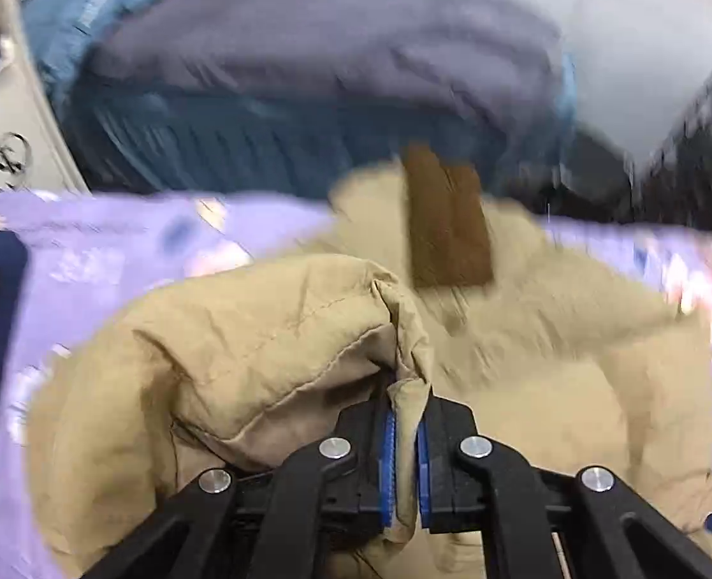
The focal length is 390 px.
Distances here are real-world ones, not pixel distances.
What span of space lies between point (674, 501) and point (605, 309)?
0.202 meters

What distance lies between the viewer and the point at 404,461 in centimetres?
8.1

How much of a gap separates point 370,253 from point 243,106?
586 mm

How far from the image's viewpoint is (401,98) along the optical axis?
0.610m

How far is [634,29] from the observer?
0.748 metres

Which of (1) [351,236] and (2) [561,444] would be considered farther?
(1) [351,236]

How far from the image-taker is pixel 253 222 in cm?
44.2

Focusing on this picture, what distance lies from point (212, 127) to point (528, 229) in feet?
2.566

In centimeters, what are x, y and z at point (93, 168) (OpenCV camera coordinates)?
(-103.0, -43.5, 120.0)

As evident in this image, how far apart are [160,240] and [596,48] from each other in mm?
1268

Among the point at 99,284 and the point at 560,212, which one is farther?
the point at 560,212

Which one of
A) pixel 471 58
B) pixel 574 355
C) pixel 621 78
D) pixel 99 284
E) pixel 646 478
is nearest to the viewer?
pixel 646 478

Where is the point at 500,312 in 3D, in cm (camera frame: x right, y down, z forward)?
(13.7, 2.3, 35.5)

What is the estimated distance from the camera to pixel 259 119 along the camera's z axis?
2.555 feet

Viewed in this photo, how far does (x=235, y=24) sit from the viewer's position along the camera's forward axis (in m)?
0.733

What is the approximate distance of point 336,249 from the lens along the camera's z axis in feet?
1.240

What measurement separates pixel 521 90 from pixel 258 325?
0.656 metres

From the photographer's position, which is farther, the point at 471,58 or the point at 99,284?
the point at 471,58

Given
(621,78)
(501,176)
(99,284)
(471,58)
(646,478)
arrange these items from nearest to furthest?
(646,478) → (99,284) → (471,58) → (501,176) → (621,78)

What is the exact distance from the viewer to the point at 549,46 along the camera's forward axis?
0.614 m

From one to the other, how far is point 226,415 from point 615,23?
1.328 metres

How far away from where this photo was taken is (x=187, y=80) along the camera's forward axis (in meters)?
0.752

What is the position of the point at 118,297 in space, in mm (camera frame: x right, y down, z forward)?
(-269, 13, 382)
